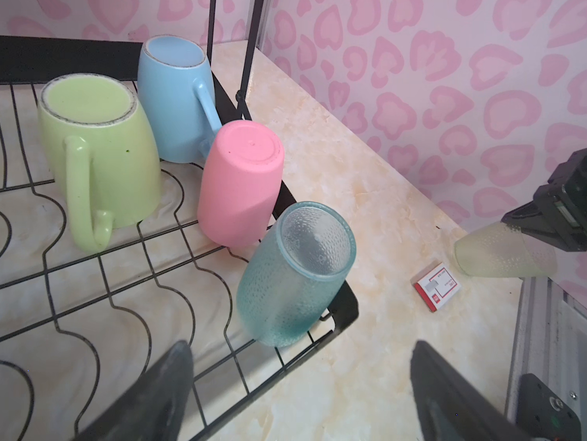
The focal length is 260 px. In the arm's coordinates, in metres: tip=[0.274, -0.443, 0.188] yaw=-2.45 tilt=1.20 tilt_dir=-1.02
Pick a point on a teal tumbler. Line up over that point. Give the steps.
Teal tumbler: pixel (290, 275)
Going straight down, the gripper lands at: (236, 401)
Gap right in the picture ≈ 0.010 m
Gap up in the picture ≈ 0.053 m
Picture right, in the arm's axes = (cos(yaw), sin(yaw)) = (cos(-2.45), sin(-2.45)) = (-0.770, -0.638)
Picture up, in the arm's axes = (-sin(yaw), cos(yaw)) = (0.638, -0.770)
Move = gap right × picture right + gap up × picture up = 0.010 × (-0.770, -0.638) + 0.053 × (0.638, -0.770) = (0.026, -0.047) m
New position = tip + move = (0.274, -0.443) + (0.026, -0.047) = (0.300, -0.490) m
Distance to move = √(0.026² + (-0.047)²) = 0.054 m
Lined up before the move (within 0.02 m)? 0.054 ≥ 0.02, so no
